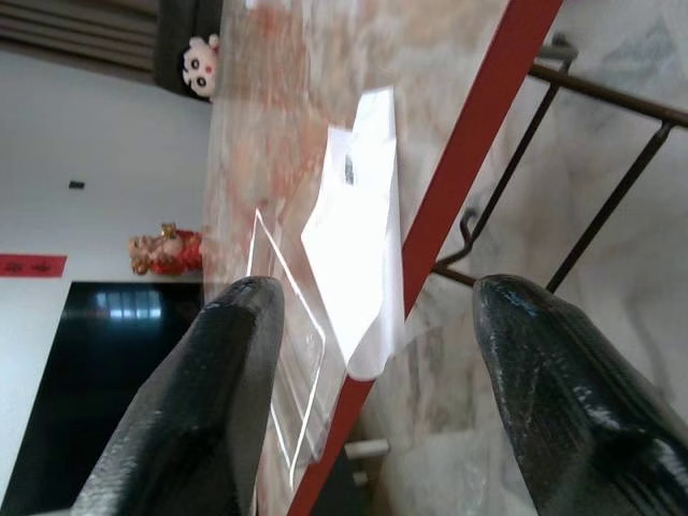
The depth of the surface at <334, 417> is 9 inches.
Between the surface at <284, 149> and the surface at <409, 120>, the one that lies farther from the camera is the surface at <284, 149>.
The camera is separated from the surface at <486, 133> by 6 inches.
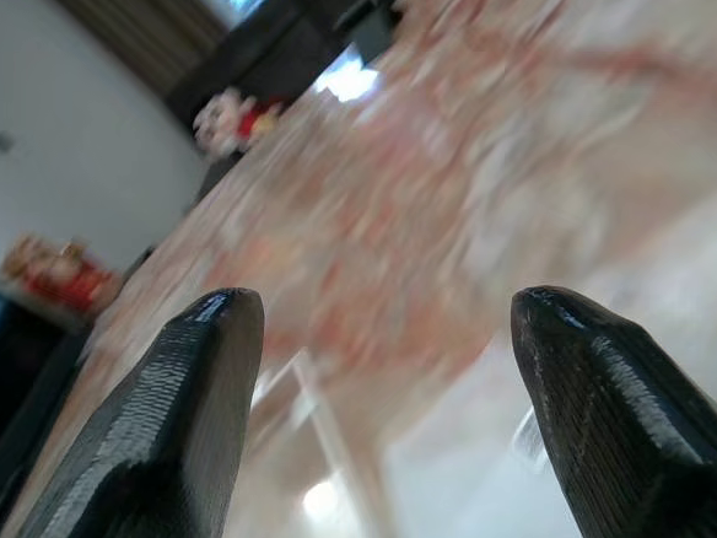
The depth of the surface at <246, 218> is 26 inches.
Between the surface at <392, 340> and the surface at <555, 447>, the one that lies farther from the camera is the surface at <392, 340>.
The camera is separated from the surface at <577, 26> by 14 inches.
